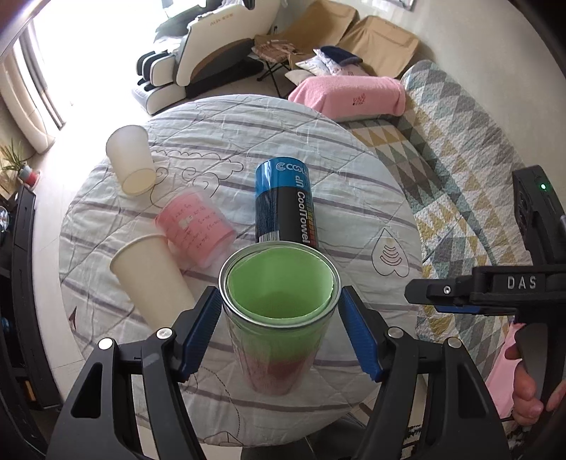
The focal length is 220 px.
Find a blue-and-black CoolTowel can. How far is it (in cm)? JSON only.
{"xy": [287, 205], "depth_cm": 20.6}
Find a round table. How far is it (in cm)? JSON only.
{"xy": [354, 198], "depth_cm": 28.9}
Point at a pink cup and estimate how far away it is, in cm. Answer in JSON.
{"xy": [195, 226], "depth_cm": 19.4}
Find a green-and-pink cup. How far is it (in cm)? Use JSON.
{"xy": [279, 329], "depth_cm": 9.5}
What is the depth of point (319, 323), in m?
0.100
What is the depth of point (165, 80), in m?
1.126
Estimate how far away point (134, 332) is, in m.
0.188
